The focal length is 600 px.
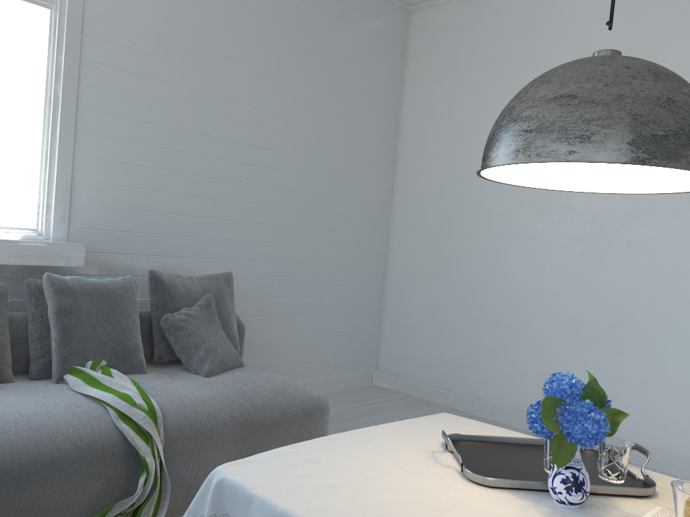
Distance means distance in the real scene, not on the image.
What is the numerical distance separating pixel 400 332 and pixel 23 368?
3.39 meters

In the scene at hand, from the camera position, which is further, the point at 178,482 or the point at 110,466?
the point at 178,482

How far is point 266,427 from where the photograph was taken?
3162 mm

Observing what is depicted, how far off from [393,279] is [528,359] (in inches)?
61.0

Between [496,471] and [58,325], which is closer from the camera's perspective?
[496,471]

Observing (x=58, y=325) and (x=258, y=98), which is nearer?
(x=58, y=325)

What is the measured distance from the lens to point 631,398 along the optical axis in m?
4.26

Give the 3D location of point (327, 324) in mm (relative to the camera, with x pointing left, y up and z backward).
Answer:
(161, -494, -5385)

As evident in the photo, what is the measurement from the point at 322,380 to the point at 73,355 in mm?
2654

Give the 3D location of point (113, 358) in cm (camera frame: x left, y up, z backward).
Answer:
(125, -48, -323)

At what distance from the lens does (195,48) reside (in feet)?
13.7

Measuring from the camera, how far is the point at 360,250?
18.4 ft

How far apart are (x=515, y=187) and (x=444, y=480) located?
143 inches

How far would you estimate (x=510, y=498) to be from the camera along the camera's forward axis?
1.64 metres

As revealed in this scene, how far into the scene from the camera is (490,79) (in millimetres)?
5124

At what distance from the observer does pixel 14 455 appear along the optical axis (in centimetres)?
232

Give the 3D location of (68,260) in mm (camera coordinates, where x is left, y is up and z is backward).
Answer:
(1584, 52, -3421)

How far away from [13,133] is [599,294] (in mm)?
4053

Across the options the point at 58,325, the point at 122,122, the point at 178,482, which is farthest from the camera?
the point at 122,122

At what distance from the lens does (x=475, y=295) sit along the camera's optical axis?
16.9ft

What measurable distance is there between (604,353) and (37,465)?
3.73 metres

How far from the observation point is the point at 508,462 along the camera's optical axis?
6.21 feet

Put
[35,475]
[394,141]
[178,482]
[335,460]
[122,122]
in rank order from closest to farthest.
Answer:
[335,460], [35,475], [178,482], [122,122], [394,141]
